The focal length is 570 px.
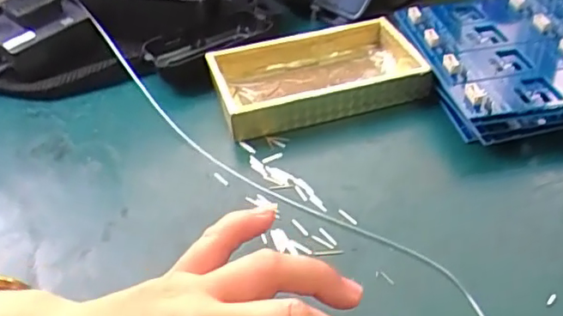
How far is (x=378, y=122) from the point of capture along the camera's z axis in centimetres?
42.2

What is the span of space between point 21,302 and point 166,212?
0.411 ft

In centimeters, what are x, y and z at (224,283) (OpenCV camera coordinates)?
(-2.3, 5.1, 23.1)

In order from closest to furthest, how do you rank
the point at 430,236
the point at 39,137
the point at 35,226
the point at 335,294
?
the point at 335,294 → the point at 430,236 → the point at 35,226 → the point at 39,137

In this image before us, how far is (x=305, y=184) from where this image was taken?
14.53 inches

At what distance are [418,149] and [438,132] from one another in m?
0.025

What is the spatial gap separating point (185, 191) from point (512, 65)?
0.815ft

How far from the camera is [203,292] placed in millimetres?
230

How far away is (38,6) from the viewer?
0.505 m

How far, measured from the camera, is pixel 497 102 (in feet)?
1.208

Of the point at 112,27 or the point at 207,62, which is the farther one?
the point at 112,27

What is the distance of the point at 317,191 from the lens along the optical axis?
0.368m

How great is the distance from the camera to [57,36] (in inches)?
19.67

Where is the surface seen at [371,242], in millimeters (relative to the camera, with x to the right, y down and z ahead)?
(51, 48, 326)

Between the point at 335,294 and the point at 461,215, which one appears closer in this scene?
the point at 335,294

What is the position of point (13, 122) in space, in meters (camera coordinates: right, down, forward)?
(-0.219, -0.029, 0.467)

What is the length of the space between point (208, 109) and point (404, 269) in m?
0.213

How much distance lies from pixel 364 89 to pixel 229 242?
0.637 feet

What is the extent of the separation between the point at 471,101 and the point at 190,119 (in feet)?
0.685

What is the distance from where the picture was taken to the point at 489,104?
36.5 cm

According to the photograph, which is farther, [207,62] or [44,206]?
[207,62]

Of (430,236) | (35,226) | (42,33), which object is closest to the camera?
(430,236)

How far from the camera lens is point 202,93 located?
1.554 ft
